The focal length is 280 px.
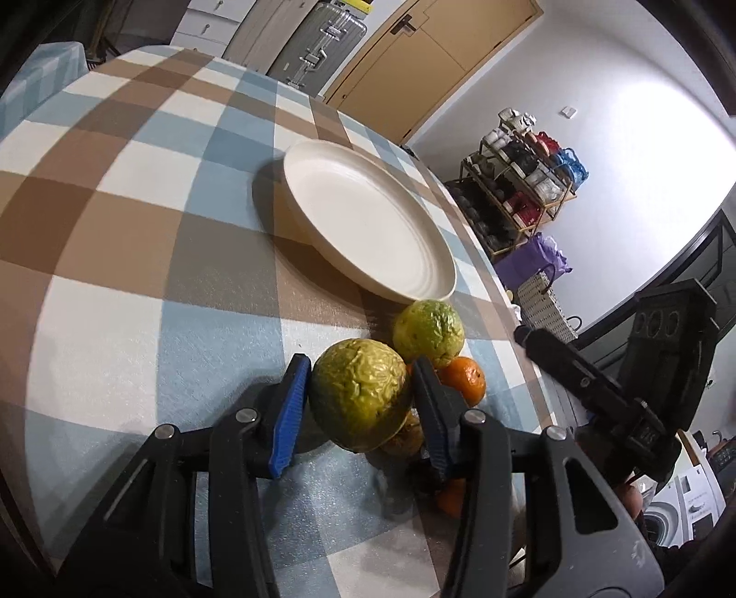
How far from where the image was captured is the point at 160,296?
0.109 metres

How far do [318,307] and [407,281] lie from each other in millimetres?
103

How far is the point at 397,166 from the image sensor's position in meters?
0.455

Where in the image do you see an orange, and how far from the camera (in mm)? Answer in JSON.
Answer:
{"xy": [465, 379], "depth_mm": 158}

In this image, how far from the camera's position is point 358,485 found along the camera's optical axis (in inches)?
4.71

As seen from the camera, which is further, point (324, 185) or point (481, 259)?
point (481, 259)

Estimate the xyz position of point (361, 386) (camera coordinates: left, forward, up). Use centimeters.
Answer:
(0.0, 9.8, -3.6)

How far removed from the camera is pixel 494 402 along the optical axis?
0.792 ft

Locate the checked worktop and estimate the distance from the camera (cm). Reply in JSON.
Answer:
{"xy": [137, 275], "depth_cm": 10.5}

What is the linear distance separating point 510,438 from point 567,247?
199.3 cm

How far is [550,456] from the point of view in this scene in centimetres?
5.2

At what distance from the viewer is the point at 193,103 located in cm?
20.1

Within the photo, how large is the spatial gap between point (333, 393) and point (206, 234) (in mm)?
115

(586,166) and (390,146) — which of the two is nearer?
(390,146)

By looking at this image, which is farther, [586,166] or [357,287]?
[586,166]

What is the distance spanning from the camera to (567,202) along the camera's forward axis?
1.512 metres

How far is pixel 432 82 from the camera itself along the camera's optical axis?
2.114 metres

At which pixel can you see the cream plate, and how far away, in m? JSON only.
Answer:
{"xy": [368, 221], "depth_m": 0.261}

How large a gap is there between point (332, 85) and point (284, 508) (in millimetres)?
2628

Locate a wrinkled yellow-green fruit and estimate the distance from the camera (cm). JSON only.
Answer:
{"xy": [361, 393], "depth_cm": 9.7}

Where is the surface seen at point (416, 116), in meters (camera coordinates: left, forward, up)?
(-0.563, 2.450, 1.736)
